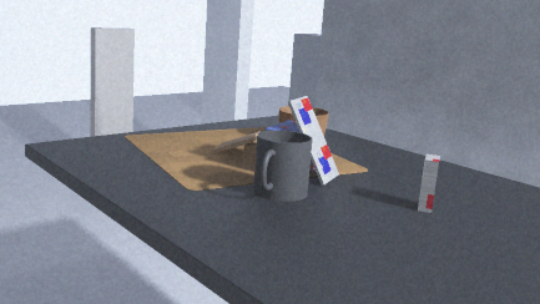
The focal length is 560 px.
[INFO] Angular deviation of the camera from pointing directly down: 75 degrees
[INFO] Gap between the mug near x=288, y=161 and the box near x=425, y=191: 6.9 inches
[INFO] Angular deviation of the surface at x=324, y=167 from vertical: 28 degrees
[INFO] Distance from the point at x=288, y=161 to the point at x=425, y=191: 8.7 inches
